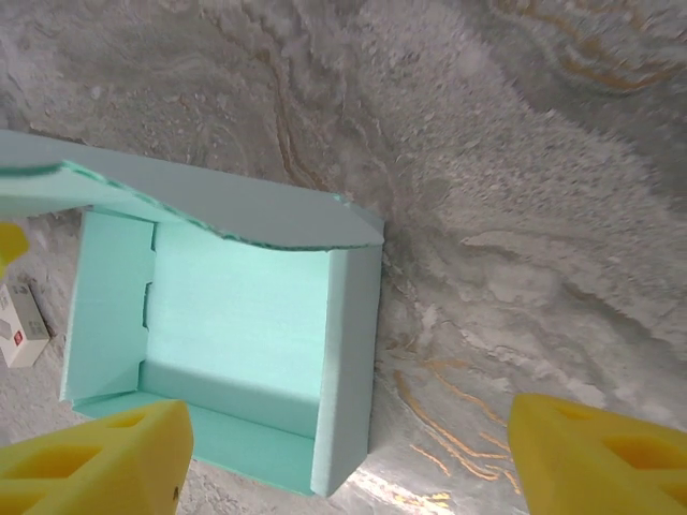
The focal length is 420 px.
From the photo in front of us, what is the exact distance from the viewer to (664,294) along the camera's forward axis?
0.135 meters

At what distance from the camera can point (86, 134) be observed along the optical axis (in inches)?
11.67

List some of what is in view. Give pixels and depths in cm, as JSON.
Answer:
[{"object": "small white tag", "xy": [20, 322], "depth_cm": 28.6}, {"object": "box", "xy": [231, 322], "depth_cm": 21.5}]

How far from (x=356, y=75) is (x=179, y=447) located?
17.1cm

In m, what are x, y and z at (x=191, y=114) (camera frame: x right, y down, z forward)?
(-0.091, -0.085, 0.247)

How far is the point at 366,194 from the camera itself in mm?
188

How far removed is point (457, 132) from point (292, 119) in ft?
0.280

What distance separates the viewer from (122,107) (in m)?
0.280

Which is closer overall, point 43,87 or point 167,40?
point 167,40

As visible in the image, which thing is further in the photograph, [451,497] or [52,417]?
[52,417]

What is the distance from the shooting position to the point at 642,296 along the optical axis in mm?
138

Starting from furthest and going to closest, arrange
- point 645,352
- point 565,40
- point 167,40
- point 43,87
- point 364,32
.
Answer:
point 43,87 → point 167,40 → point 364,32 → point 565,40 → point 645,352

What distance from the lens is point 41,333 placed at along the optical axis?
0.954ft

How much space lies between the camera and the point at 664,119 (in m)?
0.139

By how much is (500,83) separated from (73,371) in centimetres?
23.9

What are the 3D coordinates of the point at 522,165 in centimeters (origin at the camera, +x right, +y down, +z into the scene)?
(6.7, -3.5, 15.9)

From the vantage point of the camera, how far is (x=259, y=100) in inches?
8.82

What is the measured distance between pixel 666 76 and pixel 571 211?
0.174 ft
